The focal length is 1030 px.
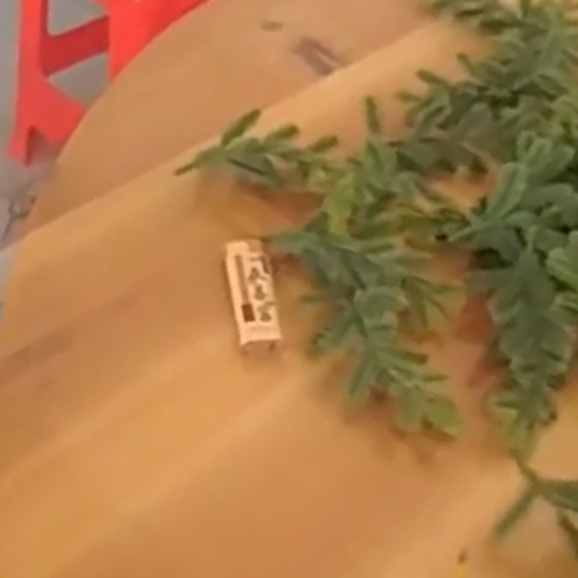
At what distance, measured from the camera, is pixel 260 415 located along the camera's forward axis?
512mm

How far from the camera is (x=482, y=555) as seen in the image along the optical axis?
0.467 meters

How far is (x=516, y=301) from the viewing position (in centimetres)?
54.5

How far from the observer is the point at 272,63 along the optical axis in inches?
29.59

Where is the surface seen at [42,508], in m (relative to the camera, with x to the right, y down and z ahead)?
(-0.111, 0.099, 0.460)

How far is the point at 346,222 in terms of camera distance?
561 millimetres

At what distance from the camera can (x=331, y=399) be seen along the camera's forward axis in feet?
1.727

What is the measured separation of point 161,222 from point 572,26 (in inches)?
15.00

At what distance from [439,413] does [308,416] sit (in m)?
0.066

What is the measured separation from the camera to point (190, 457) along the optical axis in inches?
19.38

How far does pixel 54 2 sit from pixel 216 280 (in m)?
1.213

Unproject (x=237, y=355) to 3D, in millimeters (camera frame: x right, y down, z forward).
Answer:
(-27, 35, 532)

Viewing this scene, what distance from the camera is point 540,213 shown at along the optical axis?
1.873 feet

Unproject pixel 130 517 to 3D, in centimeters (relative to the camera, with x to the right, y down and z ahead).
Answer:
(-7.2, 10.4, 46.5)

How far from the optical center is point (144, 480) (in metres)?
0.479

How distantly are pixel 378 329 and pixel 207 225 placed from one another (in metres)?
0.164

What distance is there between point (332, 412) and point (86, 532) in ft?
0.453

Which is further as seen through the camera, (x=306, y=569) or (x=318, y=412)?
(x=318, y=412)

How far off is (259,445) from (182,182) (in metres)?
0.186
